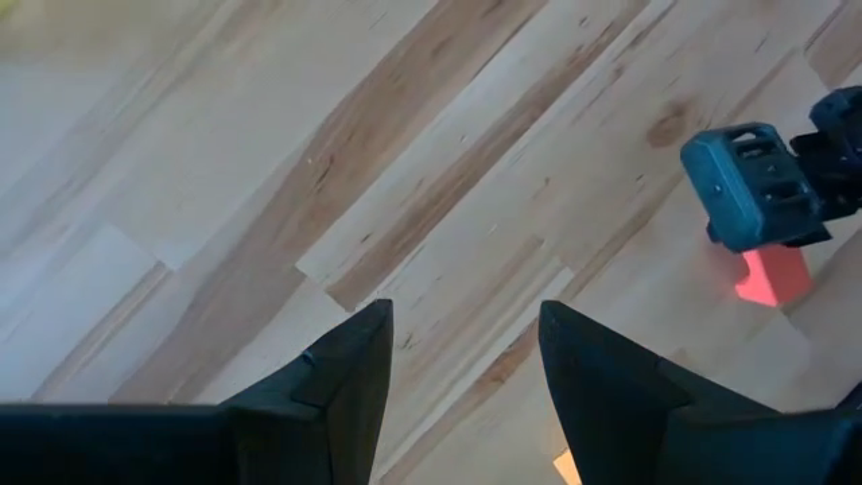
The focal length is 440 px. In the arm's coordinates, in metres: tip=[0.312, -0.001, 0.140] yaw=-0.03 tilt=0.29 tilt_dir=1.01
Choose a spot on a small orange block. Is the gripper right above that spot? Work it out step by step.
Small orange block: at (776, 282)
Spot straight below the gripper: (413, 254)
Gap right in the picture ≈ 0.222 m
Gap up in the picture ≈ -0.017 m
Picture right, in the arm's axes = (cos(yaw), sin(yaw)) = (cos(-0.03), sin(-0.03)) = (1.000, -0.030)
Picture up, in the arm's axes = (-sin(yaw), cos(yaw)) = (0.030, 1.000)
Move = gap right · picture right + gap up · picture up = 0.222 · (1.000, -0.030) + (-0.017) · (0.030, 1.000) = (0.221, -0.024) m
New position = tip + move = (0.312, -0.001) + (0.221, -0.024) = (0.533, -0.025) m
Length of the move = √(0.221² + (-0.024)²) = 0.222 m
Lined up (within 0.02 m)? 0.222 ≥ 0.02, so no
